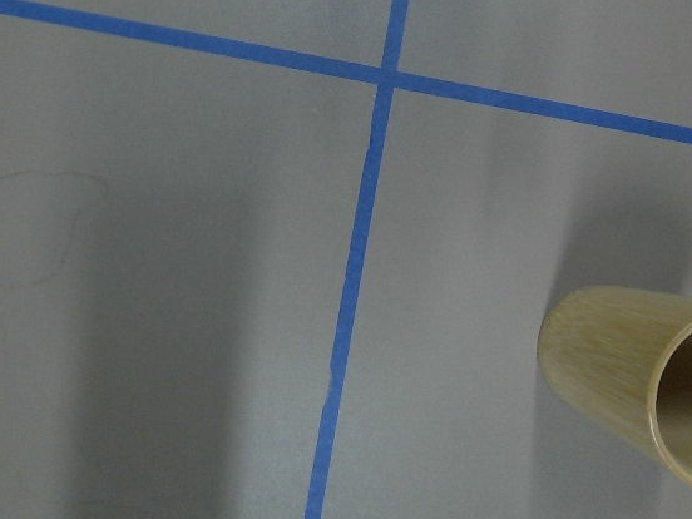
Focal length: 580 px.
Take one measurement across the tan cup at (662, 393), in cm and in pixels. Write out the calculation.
True span: about 7.5 cm
Edges: (653, 457), (676, 297)
Span in the image = sqrt((676 - 653)^2 + (457 - 297)^2) = 162 px
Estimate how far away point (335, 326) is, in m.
0.358
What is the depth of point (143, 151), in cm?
34.5
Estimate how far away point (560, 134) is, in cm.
36.5
